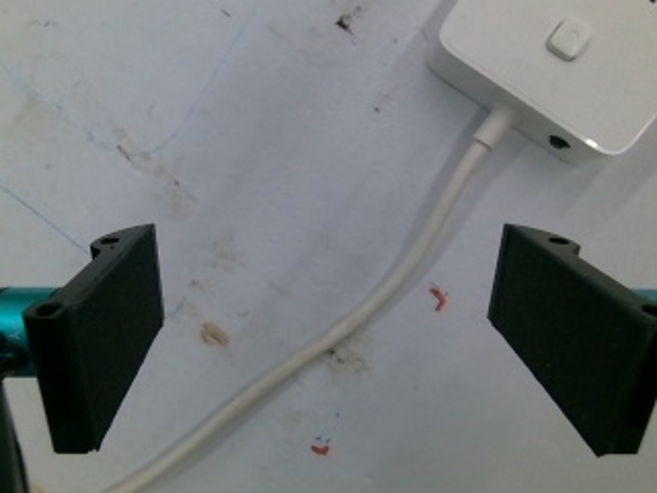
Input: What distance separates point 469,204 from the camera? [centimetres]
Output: That's 21.1cm.
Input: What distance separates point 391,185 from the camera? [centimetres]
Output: That's 21.3cm.
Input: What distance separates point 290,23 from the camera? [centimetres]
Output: That's 21.1cm.
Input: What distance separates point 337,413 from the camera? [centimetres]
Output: That's 22.4cm.
